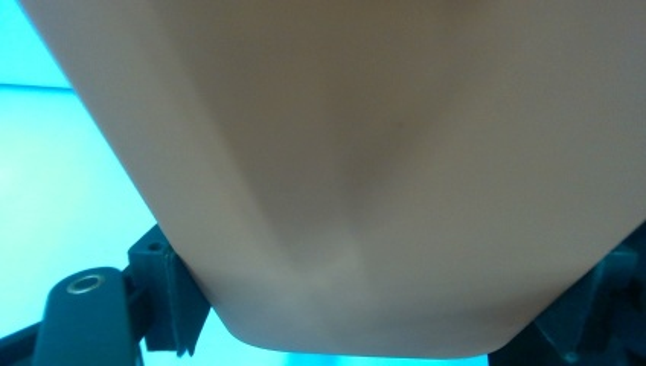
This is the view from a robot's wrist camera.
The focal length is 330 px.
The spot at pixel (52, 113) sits 22.6 centimeters from the camera.
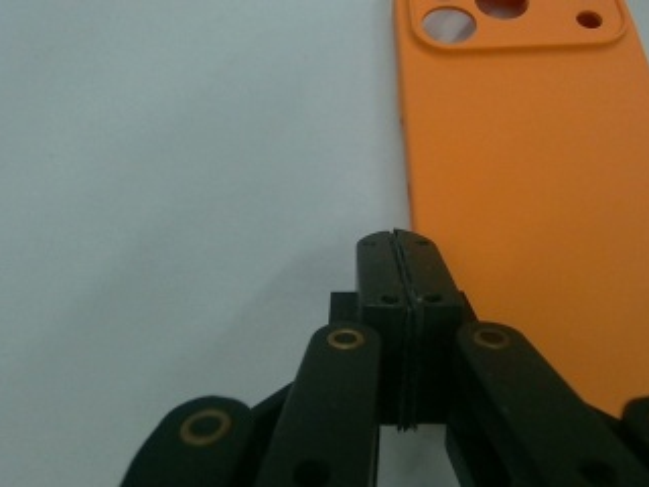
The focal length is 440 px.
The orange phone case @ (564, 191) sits 11.5 centimeters from the camera.
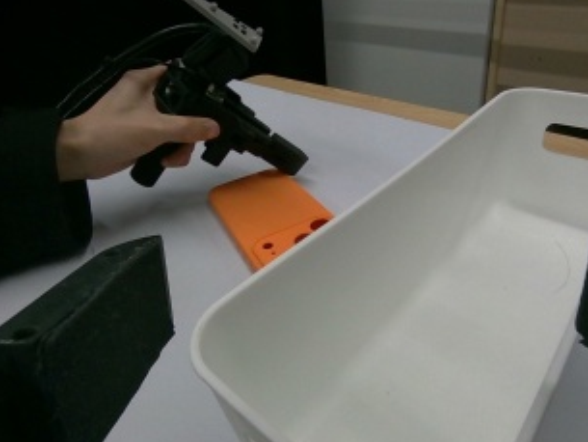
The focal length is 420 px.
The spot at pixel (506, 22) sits 128.3 centimeters from the camera.
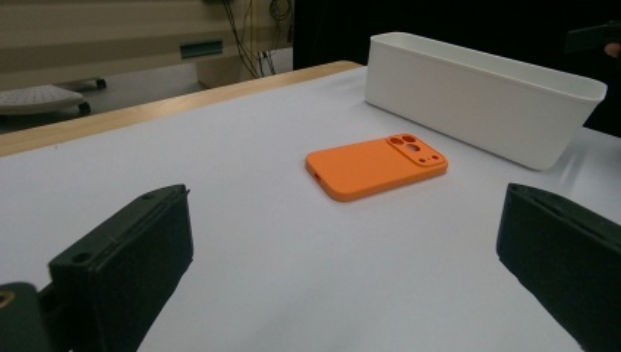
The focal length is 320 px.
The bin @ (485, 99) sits 37.2 centimeters from the camera.
